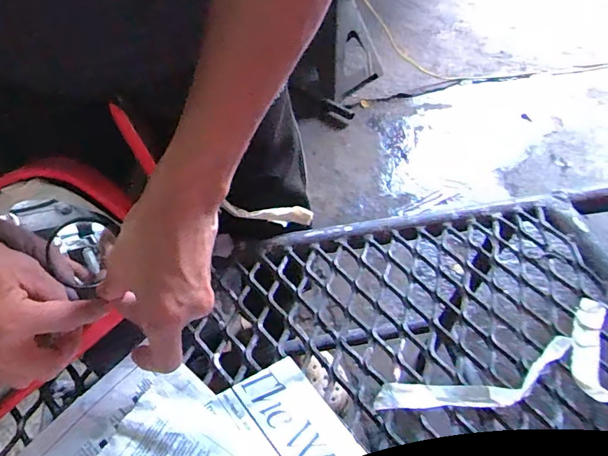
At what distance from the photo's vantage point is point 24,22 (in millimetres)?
264

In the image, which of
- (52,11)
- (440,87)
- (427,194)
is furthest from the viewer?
(440,87)

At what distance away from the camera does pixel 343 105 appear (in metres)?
1.46

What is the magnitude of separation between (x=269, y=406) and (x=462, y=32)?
1.83 metres

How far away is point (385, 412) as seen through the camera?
35.7cm

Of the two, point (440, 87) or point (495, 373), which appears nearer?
point (495, 373)

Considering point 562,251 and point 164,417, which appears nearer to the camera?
point 164,417

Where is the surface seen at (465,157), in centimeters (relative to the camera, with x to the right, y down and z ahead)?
(45.8, -20.2, 134.0)

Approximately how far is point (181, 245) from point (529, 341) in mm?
301

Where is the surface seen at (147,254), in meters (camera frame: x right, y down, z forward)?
(-0.095, 0.016, 0.270)

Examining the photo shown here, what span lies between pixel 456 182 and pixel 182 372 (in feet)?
3.51

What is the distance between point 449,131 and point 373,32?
1.321ft

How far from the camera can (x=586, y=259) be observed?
44.1cm

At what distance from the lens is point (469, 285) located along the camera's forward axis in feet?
1.42

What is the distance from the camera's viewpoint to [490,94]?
1581mm

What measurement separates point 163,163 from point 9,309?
12.0cm

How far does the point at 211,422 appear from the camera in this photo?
332 millimetres

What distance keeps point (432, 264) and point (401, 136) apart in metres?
1.00

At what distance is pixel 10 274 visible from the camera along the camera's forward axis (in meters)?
0.26

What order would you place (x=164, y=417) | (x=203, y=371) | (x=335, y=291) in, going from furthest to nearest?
(x=335, y=291) → (x=203, y=371) → (x=164, y=417)

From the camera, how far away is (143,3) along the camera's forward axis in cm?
28.5

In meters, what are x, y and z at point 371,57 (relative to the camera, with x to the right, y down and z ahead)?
(0.222, -0.562, 1.530)

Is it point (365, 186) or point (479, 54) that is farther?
point (479, 54)
